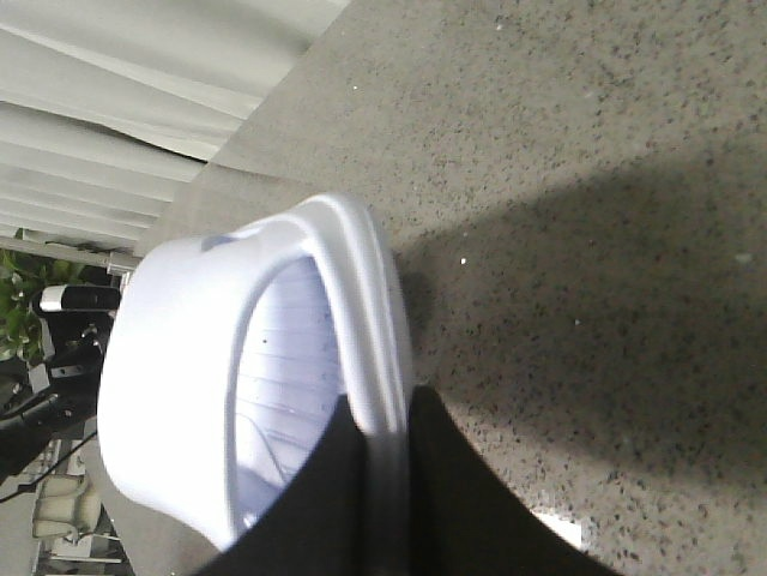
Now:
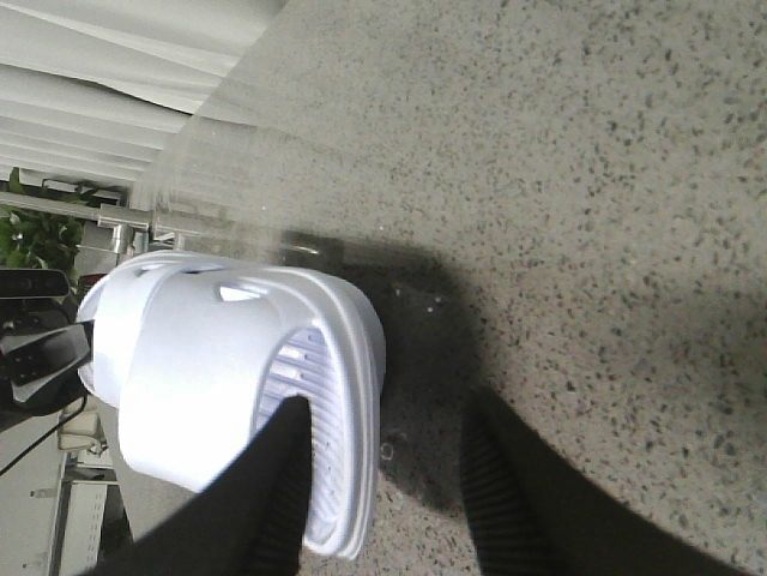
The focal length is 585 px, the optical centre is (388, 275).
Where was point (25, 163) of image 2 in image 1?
[29, 222]
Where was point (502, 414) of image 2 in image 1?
on the gripper
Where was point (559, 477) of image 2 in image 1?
on the gripper
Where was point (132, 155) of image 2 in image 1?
[139, 210]
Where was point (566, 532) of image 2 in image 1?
on the gripper
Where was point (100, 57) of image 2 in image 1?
[131, 100]
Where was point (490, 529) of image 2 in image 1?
on the gripper
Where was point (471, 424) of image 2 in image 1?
on the gripper
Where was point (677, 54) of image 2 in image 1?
out of view
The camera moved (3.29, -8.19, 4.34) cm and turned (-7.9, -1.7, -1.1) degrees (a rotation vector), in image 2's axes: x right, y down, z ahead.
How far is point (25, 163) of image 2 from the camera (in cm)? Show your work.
Same point in image 1: (29, 222)
Lens distortion: small
With the camera's turn undone = (29, 222) rotated by (7.9, 1.7, 1.1) degrees = (46, 134)
Disparity in y = 134 − 163 = -29 px
Pixels from centre = 134 − 275 = -141 px
Depth = (focal length × move down − pixels from centre × move ahead) ÷ disparity = (585 × (-8.19) − (-141) × 4.34) ÷ (-29) = (-4791.15 − (-611.94)) ÷ (-29) = -4179.21 ÷ (-29) = 144.1 cm
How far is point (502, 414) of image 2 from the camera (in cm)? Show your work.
Same point in image 1: it moves with the camera, so can't triangulate
Depth by eye ≈ 10.1 cm
